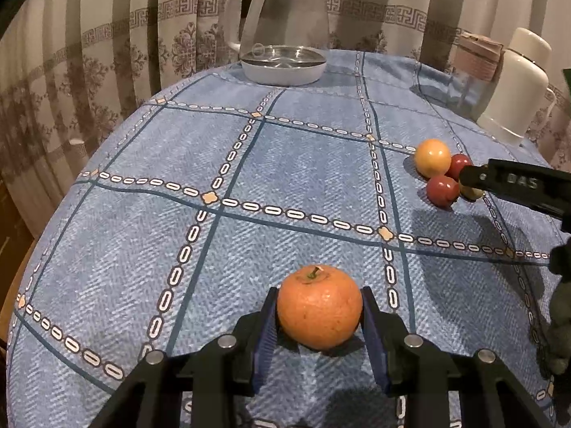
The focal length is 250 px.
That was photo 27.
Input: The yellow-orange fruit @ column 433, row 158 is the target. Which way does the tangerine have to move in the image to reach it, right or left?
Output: right
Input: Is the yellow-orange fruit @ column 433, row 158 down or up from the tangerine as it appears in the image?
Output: up
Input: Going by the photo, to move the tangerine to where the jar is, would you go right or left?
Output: right
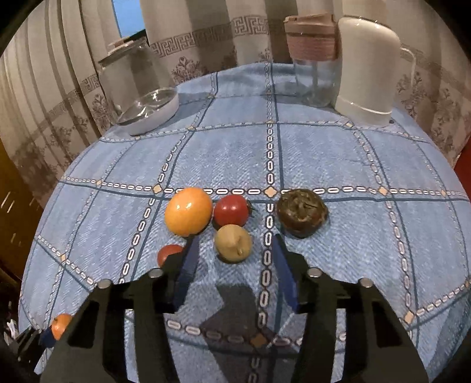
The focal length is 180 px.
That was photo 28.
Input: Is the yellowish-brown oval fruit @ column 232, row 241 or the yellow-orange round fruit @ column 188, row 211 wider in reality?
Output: the yellow-orange round fruit
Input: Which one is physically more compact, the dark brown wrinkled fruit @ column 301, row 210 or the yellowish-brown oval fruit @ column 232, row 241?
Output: the yellowish-brown oval fruit
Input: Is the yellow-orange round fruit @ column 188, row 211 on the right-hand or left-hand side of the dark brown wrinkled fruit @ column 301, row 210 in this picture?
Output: left
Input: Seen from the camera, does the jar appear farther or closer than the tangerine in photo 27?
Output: farther
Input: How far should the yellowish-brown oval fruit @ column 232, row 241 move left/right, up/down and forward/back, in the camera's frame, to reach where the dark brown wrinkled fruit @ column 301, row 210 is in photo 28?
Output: right: 5 cm, then up: 2 cm, then forward: 1 cm
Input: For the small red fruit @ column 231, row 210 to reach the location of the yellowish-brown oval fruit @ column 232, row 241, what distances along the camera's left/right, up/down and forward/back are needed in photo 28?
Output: right: 0 cm, then down: 2 cm, then back: 2 cm
